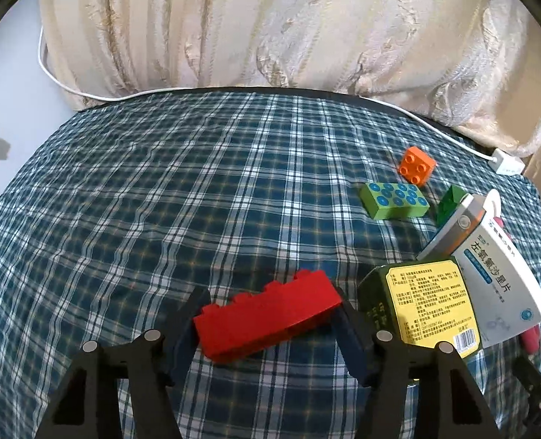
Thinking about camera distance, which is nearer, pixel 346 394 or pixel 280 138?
pixel 346 394

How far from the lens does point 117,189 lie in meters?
0.182

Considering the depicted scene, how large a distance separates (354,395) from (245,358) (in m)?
0.063

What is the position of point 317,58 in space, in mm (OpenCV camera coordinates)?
(82, -281, 315)

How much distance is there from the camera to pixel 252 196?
180 mm

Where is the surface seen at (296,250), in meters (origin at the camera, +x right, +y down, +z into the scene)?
(0.017, 0.020, 0.148)

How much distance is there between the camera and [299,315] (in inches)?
3.49

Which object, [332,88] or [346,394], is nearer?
[346,394]

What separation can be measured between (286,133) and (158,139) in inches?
6.05

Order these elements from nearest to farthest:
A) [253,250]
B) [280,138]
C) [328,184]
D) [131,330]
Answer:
[131,330] < [253,250] < [328,184] < [280,138]

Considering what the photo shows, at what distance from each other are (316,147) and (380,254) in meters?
0.136

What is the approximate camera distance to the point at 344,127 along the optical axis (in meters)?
0.270

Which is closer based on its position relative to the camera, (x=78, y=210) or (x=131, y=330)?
(x=131, y=330)

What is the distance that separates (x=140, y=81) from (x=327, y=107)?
0.366 metres

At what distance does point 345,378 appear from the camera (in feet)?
0.310

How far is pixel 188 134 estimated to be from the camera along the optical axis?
9.65 inches

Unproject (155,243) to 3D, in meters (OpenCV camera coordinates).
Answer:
(-0.082, 0.016, 0.146)

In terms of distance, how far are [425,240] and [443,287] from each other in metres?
0.072

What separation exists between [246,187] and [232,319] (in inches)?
4.77

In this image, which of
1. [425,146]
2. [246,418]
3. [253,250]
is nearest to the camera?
[246,418]

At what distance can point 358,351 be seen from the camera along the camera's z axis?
0.222 feet

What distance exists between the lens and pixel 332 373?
97mm

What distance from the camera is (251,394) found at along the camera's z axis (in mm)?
89
